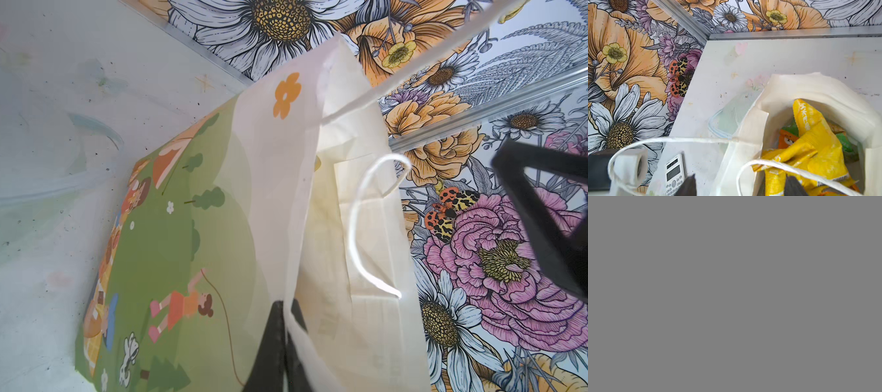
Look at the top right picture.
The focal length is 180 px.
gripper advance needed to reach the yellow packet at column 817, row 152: 86 millimetres.
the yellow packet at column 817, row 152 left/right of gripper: Right.
